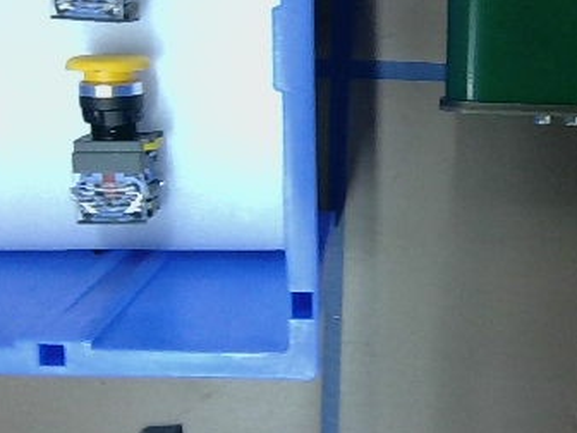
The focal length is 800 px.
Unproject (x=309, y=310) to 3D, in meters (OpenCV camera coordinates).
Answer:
(0.009, 0.037, 0.325)

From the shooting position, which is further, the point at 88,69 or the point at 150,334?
the point at 88,69

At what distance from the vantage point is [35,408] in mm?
478

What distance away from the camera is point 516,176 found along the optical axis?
16.57 inches

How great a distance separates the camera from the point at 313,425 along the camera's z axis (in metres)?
0.47

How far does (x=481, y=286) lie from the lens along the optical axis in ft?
1.43

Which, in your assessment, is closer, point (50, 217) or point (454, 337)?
point (50, 217)

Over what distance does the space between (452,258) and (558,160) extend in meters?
0.08

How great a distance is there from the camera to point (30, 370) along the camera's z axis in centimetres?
32.9

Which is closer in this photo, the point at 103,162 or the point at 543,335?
the point at 103,162

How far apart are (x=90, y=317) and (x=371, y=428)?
18.9cm

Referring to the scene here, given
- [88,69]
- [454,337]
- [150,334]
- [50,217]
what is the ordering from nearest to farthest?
[150,334], [88,69], [50,217], [454,337]

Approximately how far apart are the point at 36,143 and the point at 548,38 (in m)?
0.25

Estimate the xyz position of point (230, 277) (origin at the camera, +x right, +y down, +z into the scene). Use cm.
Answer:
(-2.7, 2.8, 38.2)

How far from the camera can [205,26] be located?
38.9cm

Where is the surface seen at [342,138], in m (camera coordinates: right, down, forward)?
(0.029, -0.042, 0.424)

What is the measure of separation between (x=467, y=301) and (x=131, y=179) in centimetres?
19.3

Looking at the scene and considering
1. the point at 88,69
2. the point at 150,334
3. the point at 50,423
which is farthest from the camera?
the point at 50,423

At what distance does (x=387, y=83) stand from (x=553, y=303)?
6.05 inches

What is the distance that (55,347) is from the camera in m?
0.33

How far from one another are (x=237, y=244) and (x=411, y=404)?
0.14m

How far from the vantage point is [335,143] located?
1.394 ft

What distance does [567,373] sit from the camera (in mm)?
444
